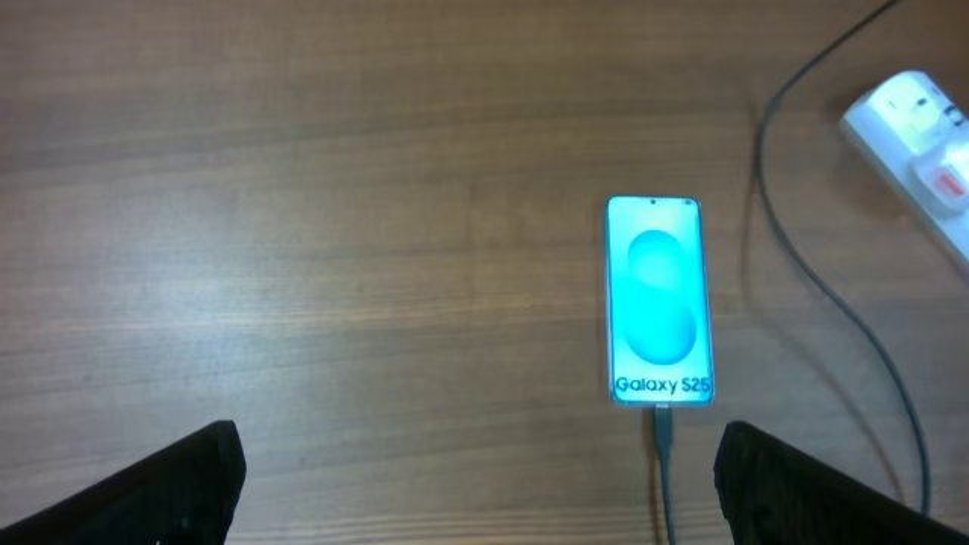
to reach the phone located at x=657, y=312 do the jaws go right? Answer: yes
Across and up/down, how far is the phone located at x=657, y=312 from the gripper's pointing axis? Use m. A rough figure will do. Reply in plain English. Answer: To line the gripper up with the phone located at x=657, y=312 in its own frame, it should move 0.12 meters to the right and 0.10 meters down.
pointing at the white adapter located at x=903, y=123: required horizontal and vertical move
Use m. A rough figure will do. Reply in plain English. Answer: To center the white adapter located at x=903, y=123 on the tool axis, the gripper moves 0.31 meters to the right and 0.01 meters up.
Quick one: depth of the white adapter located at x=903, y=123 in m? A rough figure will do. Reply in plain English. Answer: The distance between the lens and the white adapter located at x=903, y=123 is 0.36 meters.
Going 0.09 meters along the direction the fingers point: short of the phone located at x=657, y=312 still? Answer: yes
